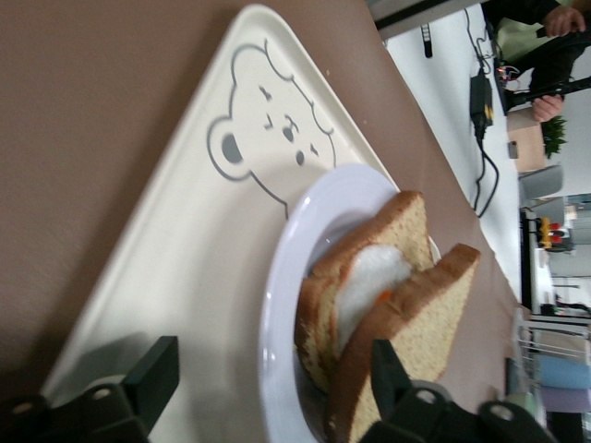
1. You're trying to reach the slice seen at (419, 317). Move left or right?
right
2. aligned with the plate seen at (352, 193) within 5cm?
nope
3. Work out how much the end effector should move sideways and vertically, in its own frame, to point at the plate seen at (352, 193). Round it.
right by 5cm / up by 8cm
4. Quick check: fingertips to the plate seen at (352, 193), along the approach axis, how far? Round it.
roughly 9cm
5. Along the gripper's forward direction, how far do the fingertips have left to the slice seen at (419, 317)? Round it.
roughly 6cm
